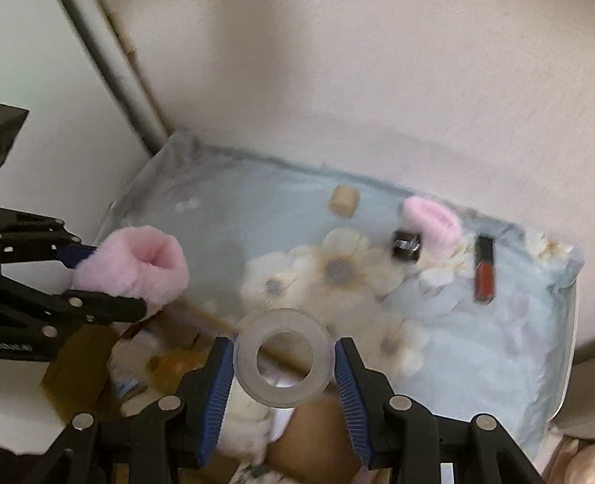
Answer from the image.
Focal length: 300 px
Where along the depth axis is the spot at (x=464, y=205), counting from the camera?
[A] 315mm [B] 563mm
[A] 315mm
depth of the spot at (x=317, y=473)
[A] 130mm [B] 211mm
[B] 211mm
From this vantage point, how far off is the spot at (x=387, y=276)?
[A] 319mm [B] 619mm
[A] 319mm
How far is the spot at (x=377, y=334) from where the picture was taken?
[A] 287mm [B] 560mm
[A] 287mm
